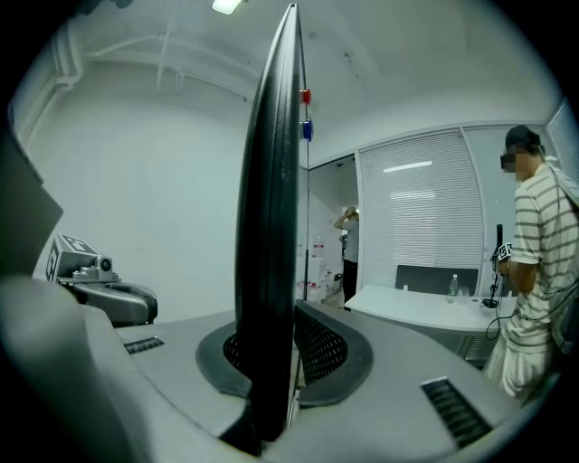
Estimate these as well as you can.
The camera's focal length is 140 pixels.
**Camera distance of point x=389, y=241? Measure in cm. Leave out the unit.**
117.8

**Looking at this photo, what's the depth of point x=186, y=243? Measure in cm. Leave out the unit.**
117.5

**Point x=391, y=228 is how far from the camera? Measure in cm. Leave out the unit.**
117.5

**How far away from the viewer does point x=225, y=233 sit? Measure in cm. Leave out the unit.**
143.8

**Give me the range from the camera to point x=363, y=141. Measure in cm. Leave out the unit.**
139.3

**I'd like the distance from the camera to point x=406, y=259. Measure in cm. Leave out the unit.**
105.3

